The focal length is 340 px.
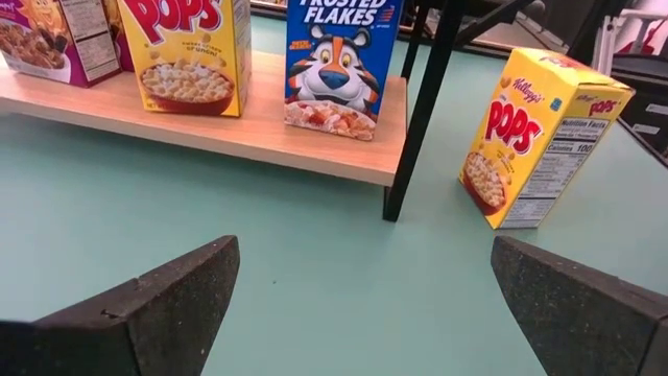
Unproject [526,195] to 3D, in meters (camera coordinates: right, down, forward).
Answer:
(0.137, 0.003, 0.242)

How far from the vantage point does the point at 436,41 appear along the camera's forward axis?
0.573ft

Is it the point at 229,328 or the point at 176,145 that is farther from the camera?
the point at 176,145

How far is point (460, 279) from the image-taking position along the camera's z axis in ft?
0.729

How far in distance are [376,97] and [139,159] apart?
20.1 centimetres

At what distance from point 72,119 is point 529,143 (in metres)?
0.322

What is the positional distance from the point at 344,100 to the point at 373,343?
6.18 inches

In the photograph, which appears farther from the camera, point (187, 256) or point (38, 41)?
point (38, 41)

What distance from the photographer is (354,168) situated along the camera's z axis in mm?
231

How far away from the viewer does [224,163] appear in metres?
0.289

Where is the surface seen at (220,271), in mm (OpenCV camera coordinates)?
(-32, 22, 92)

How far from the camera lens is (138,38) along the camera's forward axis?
8.57 inches

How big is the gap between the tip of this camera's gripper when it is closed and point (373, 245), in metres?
0.130

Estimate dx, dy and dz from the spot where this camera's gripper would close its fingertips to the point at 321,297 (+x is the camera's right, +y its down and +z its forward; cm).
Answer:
(-1.9, 4.4, 9.2)

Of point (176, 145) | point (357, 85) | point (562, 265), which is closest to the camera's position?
point (562, 265)

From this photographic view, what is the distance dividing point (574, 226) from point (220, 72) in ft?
0.996

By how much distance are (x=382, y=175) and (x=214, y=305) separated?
160 mm

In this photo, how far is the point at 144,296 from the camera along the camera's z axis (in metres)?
0.065

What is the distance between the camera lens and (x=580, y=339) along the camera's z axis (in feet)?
0.240

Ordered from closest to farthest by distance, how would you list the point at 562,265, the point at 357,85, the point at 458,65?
the point at 562,265, the point at 357,85, the point at 458,65

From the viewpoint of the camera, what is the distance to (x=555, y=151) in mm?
219

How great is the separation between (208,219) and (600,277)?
0.221m

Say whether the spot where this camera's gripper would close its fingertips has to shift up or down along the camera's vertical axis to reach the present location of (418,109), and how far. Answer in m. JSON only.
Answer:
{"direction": "up", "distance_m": 0.067}

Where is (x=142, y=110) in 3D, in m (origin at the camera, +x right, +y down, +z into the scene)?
(-0.144, -0.060, 0.249)

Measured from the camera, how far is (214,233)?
0.753 feet

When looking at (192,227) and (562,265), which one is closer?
(562,265)

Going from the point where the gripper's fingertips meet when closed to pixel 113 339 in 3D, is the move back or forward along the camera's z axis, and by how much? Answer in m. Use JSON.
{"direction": "back", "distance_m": 0.054}
